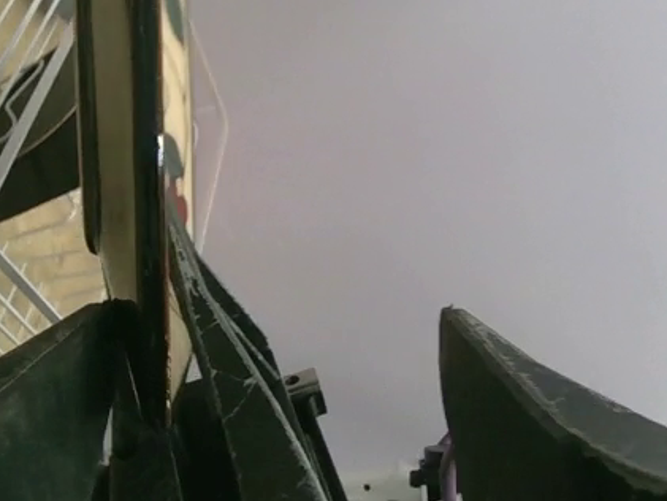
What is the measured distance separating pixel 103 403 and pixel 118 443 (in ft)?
0.25

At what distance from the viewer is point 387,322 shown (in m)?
0.87

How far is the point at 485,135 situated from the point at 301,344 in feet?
1.14

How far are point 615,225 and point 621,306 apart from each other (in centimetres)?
9.5

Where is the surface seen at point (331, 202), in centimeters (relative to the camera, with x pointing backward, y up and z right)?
(-86.9, 6.2, -0.3)

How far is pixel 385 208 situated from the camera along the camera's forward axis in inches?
33.80

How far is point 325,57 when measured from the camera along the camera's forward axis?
0.86m

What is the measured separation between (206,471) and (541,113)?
28.57 inches

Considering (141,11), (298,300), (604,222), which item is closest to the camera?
(141,11)

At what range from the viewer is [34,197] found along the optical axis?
1.368ft

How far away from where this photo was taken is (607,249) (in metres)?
0.82

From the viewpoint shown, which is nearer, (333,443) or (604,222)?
(604,222)

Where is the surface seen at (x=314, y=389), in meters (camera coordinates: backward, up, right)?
(-0.269, -0.053, -0.008)

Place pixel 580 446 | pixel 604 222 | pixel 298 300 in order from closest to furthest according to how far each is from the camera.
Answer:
1. pixel 580 446
2. pixel 604 222
3. pixel 298 300

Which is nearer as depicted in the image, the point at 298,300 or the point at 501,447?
the point at 501,447

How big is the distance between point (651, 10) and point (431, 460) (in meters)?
0.59

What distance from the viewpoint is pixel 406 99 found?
0.85m

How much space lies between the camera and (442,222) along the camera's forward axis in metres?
0.85

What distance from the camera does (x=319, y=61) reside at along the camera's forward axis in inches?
33.92

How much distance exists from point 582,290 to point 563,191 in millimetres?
121

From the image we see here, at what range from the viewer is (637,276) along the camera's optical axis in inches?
32.09

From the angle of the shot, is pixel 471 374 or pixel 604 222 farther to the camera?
pixel 604 222

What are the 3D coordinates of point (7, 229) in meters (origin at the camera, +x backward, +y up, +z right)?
(-0.584, 0.019, -0.284)
